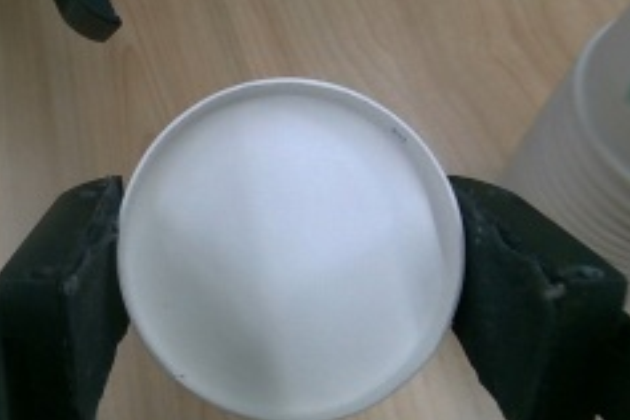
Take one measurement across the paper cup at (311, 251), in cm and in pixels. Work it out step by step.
True size ≈ 5.0 cm
Opposite edges: (120, 251), (461, 251)
Size in the image = 461 - 120 = 341 px
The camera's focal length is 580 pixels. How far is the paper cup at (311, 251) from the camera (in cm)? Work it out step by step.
Distance from the camera = focal length · true size / size in the image = 580 · 5.0 / 341 = 8.5 cm
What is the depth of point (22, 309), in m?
0.07
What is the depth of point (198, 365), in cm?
8.3
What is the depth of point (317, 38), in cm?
30.7
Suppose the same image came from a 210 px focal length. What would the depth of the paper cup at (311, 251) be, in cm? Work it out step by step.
Distance from the camera = focal length · true size / size in the image = 210 · 5.0 / 341 = 3.1 cm
